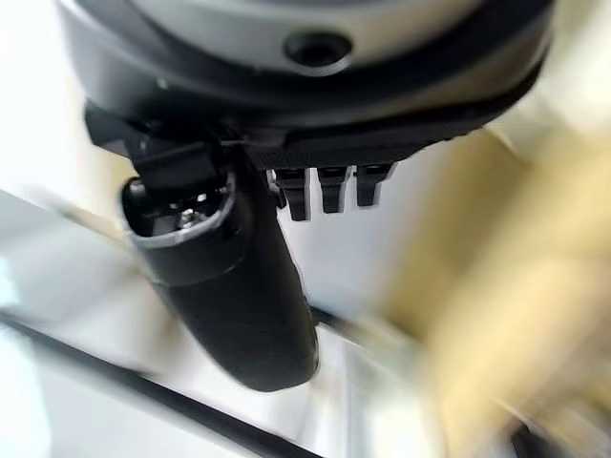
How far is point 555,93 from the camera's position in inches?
11.37

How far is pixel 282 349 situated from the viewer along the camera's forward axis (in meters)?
0.10

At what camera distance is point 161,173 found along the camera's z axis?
62 millimetres

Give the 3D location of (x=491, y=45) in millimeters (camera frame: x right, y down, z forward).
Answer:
(33, -34, 51)

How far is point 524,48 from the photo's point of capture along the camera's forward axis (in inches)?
2.07

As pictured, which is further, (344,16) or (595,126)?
(595,126)

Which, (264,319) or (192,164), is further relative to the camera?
(264,319)

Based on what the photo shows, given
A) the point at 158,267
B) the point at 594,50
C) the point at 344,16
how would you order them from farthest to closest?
the point at 594,50 > the point at 158,267 > the point at 344,16

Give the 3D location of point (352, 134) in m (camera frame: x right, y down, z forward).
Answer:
(0.011, -0.024, 0.066)

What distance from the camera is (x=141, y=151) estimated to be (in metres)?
0.06

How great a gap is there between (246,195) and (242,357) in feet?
0.19

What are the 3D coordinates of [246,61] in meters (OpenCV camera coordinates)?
(-0.010, -0.032, 0.053)

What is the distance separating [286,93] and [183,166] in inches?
1.04

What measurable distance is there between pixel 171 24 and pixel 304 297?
0.273ft

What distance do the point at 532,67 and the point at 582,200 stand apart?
0.29 meters

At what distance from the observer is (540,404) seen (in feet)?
0.96

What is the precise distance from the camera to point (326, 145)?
0.07 meters

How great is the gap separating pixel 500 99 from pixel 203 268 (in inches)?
2.98

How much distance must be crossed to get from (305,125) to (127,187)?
0.144 feet

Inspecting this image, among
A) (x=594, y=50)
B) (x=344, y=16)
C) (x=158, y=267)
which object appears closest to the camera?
(x=344, y=16)

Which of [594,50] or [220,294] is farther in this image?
[594,50]

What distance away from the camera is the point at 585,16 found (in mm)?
241

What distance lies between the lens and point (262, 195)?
7.5 cm
